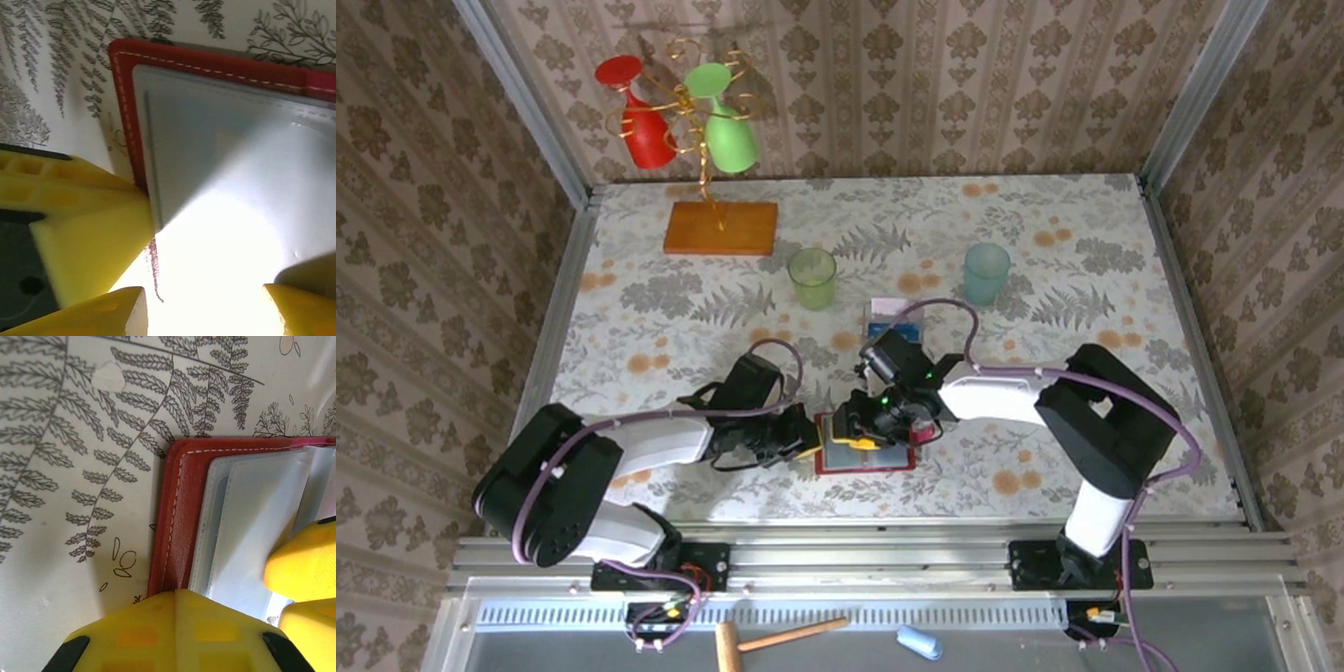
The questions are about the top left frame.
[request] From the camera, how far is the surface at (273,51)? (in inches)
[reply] 2.9 in.
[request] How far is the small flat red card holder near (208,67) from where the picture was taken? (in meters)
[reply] 0.084 m.
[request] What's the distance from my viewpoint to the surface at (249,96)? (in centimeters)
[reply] 7.6 cm.
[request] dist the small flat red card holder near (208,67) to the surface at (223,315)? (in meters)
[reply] 0.081 m.
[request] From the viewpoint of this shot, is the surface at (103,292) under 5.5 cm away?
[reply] No.
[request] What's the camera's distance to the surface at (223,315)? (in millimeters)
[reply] 122 mm.
